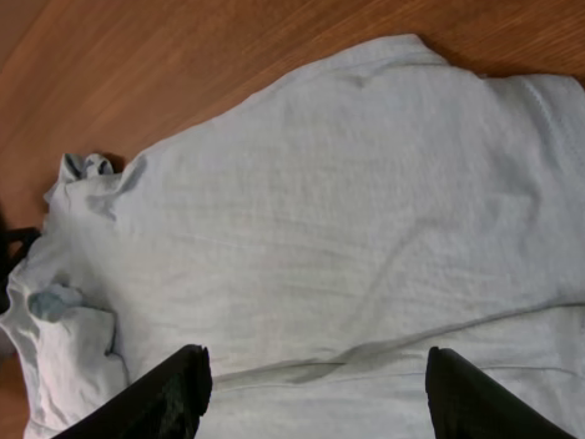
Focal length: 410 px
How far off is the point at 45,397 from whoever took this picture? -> about 19.9 inches
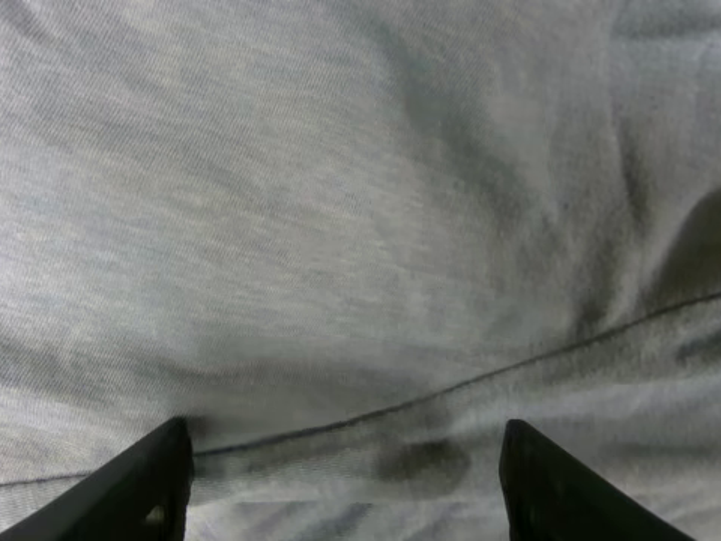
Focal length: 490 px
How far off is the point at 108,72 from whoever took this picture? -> about 3.4 inches
